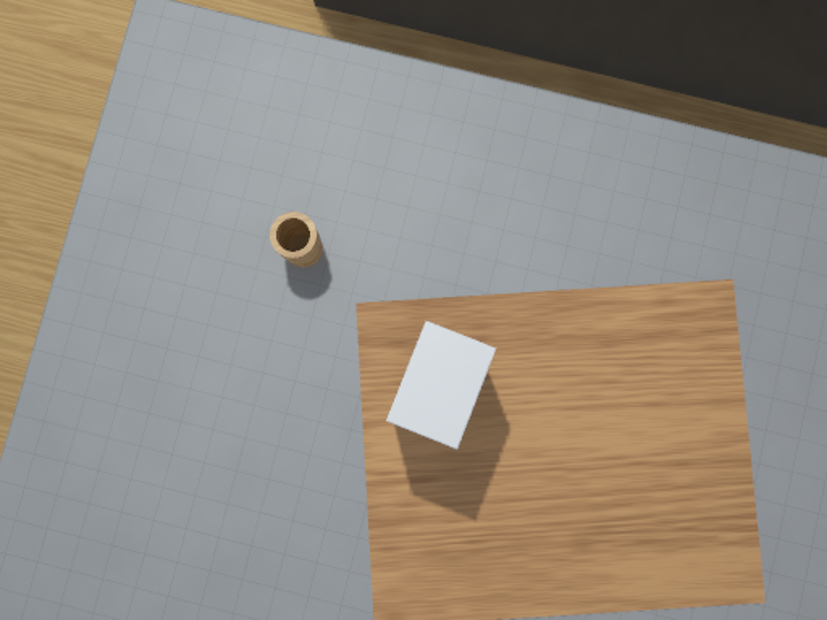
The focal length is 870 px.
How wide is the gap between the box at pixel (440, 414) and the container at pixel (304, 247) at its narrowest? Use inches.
3.6
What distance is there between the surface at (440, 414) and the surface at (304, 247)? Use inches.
6.0
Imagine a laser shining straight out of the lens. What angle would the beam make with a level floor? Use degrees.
84
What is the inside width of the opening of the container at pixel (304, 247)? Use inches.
0.9
